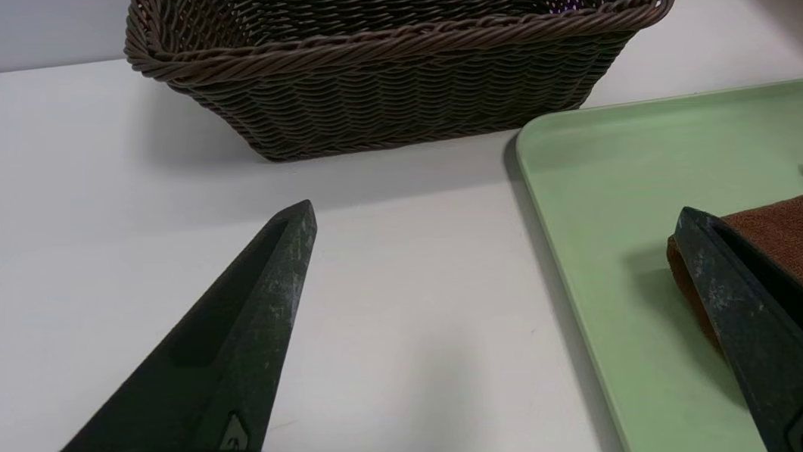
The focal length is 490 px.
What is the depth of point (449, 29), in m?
0.247
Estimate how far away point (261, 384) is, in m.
0.086
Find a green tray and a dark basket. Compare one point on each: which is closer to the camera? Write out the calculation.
Green tray: at (711, 152), depth ≈ 32.5 cm
Dark basket: at (352, 54), depth ≈ 24.0 cm
Compare the depths: 24.0 < 32.5
Closer to the camera: dark basket
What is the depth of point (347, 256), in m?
0.285
